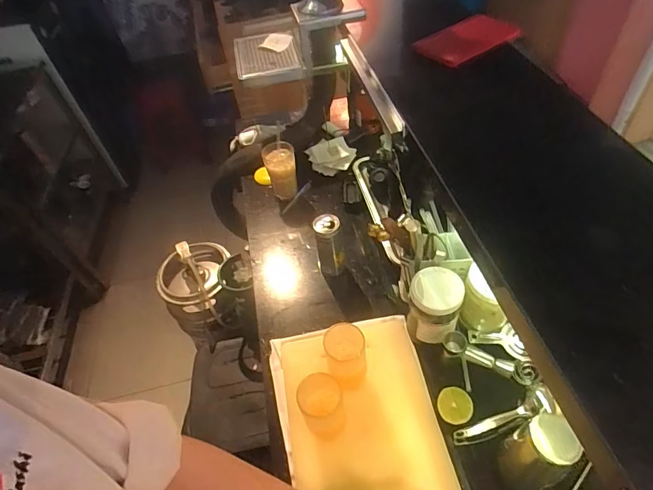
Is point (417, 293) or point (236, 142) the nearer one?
point (417, 293)

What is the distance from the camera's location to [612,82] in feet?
6.27

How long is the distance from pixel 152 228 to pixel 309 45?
1476mm

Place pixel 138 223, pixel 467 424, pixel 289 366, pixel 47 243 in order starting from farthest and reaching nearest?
pixel 138 223, pixel 47 243, pixel 289 366, pixel 467 424

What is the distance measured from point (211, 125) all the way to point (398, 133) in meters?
1.99

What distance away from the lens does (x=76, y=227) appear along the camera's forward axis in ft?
5.79

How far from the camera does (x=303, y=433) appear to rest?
2.388 ft

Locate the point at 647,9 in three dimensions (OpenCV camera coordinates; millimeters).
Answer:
(1312, -964, 1658)

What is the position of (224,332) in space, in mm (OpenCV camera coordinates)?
(-314, 268, 1259)

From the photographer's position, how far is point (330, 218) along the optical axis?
2.682ft

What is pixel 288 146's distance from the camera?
1013mm

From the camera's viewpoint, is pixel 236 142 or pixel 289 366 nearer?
pixel 289 366

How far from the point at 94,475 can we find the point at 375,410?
19.75 inches

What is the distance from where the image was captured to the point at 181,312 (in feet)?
4.02

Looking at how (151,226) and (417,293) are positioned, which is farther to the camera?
(151,226)

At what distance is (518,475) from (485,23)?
31.94 inches

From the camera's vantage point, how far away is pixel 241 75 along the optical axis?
98.7 centimetres

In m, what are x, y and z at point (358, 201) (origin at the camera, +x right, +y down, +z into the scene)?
(0.079, -0.108, 1.011)

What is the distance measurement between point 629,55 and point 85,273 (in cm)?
255.1

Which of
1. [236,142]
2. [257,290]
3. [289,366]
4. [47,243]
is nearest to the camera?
[289,366]

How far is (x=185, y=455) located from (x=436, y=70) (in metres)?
0.76

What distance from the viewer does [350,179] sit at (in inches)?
42.97

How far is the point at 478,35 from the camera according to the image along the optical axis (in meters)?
0.80
